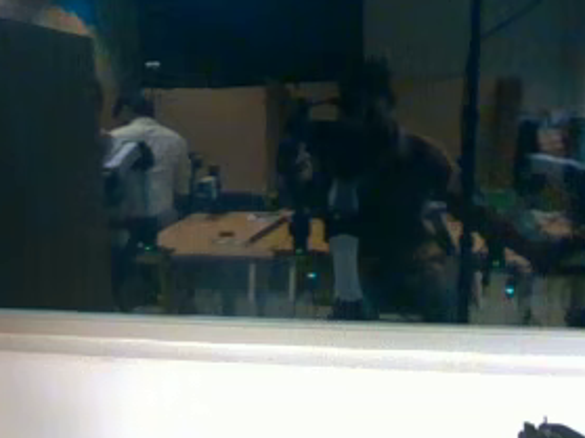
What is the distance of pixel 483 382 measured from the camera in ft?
2.165

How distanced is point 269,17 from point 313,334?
0.388 metres

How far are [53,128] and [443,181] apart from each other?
18.71 inches

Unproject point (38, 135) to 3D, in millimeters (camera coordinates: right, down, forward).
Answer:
(-312, -103, 806)

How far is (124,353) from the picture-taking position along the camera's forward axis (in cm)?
68.9

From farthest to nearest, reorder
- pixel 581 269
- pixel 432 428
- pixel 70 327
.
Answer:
pixel 581 269 > pixel 70 327 > pixel 432 428

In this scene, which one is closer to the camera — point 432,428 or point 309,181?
point 432,428

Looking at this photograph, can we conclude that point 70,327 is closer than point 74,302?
Yes

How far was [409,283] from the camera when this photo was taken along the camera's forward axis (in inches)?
32.83

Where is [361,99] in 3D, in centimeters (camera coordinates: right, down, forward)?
(8.0, -14.4, 83.4)

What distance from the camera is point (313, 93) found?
83.8 centimetres

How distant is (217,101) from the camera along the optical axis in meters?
0.844

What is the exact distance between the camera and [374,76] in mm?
830

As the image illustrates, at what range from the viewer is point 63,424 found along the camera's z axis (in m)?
0.704

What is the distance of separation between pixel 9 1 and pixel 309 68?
0.389 m

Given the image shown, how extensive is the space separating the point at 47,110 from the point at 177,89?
0.534 feet

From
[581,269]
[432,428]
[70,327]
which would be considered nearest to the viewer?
[432,428]

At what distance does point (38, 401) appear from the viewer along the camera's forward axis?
0.701 meters

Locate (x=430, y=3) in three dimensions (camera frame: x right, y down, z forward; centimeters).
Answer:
(15.8, -25.2, 81.3)

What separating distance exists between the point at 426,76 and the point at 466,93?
0.049 meters

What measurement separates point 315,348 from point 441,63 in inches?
14.60

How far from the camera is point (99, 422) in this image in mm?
700

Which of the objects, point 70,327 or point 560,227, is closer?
point 70,327
